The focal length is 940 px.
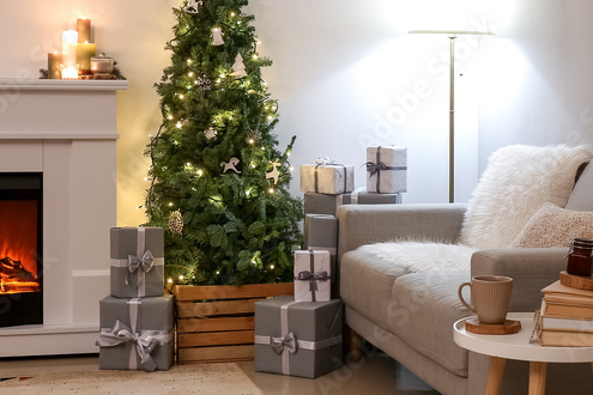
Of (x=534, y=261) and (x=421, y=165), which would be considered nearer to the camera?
(x=534, y=261)

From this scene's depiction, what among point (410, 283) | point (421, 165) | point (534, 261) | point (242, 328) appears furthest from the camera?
point (421, 165)

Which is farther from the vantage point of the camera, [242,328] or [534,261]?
[242,328]

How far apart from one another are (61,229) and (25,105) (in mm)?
550

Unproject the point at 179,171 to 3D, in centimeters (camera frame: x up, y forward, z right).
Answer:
(11, 401, -50)

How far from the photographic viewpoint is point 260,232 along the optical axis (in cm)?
395

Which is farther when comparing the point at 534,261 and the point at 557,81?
the point at 557,81

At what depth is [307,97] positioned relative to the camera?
15.0 feet

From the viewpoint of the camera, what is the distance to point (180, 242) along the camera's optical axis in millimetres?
4006

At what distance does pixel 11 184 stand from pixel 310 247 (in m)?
1.31

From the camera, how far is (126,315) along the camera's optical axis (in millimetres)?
3757

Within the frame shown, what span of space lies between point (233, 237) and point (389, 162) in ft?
2.54

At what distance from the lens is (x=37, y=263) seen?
4065mm

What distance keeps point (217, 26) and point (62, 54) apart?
724mm

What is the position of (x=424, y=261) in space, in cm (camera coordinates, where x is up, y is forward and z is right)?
(-22, 334, 45)

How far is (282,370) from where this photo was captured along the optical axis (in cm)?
369

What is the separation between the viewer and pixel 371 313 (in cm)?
343

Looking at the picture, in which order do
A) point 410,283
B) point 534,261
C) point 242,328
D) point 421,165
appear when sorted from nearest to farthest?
point 534,261 < point 410,283 < point 242,328 < point 421,165

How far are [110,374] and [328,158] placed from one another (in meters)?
1.52

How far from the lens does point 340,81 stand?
4.60 metres

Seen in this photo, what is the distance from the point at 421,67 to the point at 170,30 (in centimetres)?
127

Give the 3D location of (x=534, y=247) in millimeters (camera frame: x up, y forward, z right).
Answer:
(-153, 2950, 743)

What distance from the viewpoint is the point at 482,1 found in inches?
172
